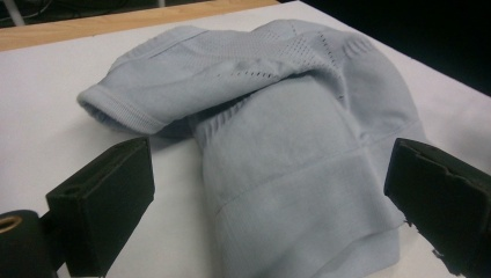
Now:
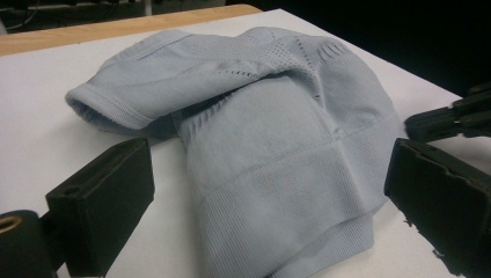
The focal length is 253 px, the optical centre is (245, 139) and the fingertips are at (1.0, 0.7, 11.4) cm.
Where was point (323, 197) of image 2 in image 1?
[347, 209]
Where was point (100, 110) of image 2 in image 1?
[113, 116]
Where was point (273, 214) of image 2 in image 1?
[294, 227]
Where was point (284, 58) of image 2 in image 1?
[306, 56]
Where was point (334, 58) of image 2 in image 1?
[360, 55]
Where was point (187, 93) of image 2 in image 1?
[203, 97]
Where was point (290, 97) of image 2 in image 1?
[313, 100]
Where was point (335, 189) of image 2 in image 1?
[360, 200]
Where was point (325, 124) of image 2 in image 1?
[351, 129]
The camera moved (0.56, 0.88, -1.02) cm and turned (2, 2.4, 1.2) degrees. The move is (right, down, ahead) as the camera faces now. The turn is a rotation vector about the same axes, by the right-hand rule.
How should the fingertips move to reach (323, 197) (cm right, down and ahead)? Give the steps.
Same point in image 1: (347, 209)
Lens distortion: small
Corrected for the turn = (347, 209) rotated by (-2, -2.4, -1.2) degrees = (337, 215)
Shift in y = 215 − 197 = 18 px
Pixels from centre = 215 − 139 = 76 px
Depth = (focal length × move down − pixels from centre × move ahead) / shift = (253 × 0.88 − 76 × (-1.02)) / 18 = (222.64 − (-77.52)) / 18 = 300.16 / 18 = 16.7 cm
Right of the camera = (x − centre x) × depth / focal length = (323 − 245) × 16.7 / 253 = 5.1 cm
Down from the camera = (y − centre y) × depth / focal length = (197 − 139) × 16.7 / 253 = 3.8 cm
From the fingertips = (right, down, depth) − fingertips = (5.1, 3.8, 16.7) − (1.0, 0.7, 11.4) = (4.1, 3.1, 5.3) cm
Would closing now pinch that exact spot? no
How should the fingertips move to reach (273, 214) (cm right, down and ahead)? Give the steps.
Same point in image 1: (294, 227)
Lens distortion: small
Corrected for the turn = (294, 227) rotated by (-2, -2.4, -1.2) degrees = (286, 235)
Shift in y = 235 − 214 = 21 px
Pixels from centre = 235 − 139 = 96 px
Depth = (focal length × move down − pixels from centre × move ahead) / shift = (253 × 0.88 − 96 × (-1.02)) / 21 = (222.64 − (-97.92)) / 21 = 320.56 / 21 = 15.3 cm
Right of the camera = (x − centre x) × depth / focal length = (273 − 245) × 15.3 / 253 = 1.7 cm
Down from the camera = (y − centre y) × depth / focal length = (214 − 139) × 15.3 / 253 = 4.5 cm
From the fingertips = (right, down, depth) − fingertips = (1.7, 4.5, 15.3) − (1.0, 0.7, 11.4) = (0.7, 3.8, 3.9) cm
Would closing now pinch that exact spot? no
